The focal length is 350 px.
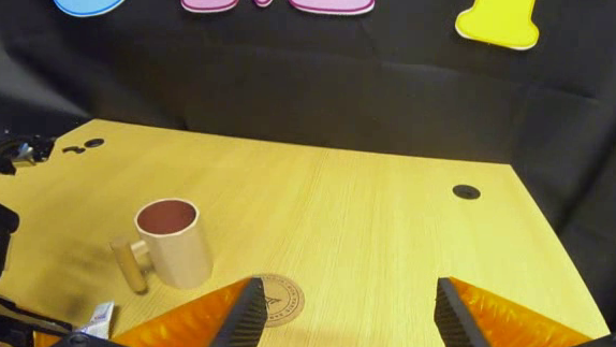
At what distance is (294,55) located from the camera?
609mm

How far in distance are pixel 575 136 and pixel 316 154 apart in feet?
1.859

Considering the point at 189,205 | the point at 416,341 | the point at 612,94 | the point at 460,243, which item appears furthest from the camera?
the point at 612,94

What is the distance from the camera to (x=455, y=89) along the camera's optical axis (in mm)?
597

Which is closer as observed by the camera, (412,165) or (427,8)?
(427,8)

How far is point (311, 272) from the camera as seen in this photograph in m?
0.403

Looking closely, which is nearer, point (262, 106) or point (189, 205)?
point (189, 205)

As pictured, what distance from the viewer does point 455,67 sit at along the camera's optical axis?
567 mm

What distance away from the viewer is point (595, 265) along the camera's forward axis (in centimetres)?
55.5

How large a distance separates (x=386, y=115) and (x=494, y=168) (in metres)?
0.259

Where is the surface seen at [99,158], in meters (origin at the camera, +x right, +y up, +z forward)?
(-0.475, 0.024, 0.679)

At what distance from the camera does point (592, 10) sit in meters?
0.415

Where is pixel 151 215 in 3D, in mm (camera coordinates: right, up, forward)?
(-176, -57, 359)

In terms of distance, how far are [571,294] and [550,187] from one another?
1.440ft

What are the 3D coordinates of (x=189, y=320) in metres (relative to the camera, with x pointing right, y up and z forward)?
(-0.045, -0.063, 0.113)

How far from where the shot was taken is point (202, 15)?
57.3cm

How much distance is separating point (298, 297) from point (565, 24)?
680 millimetres

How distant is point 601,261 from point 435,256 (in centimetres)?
51.2

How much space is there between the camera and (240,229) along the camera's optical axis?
48.2 centimetres

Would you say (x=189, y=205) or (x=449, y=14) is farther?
(x=449, y=14)

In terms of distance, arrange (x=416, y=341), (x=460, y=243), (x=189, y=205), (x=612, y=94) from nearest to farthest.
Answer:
(x=416, y=341), (x=189, y=205), (x=460, y=243), (x=612, y=94)

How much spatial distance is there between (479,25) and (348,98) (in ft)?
0.976

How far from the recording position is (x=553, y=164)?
62.1 cm
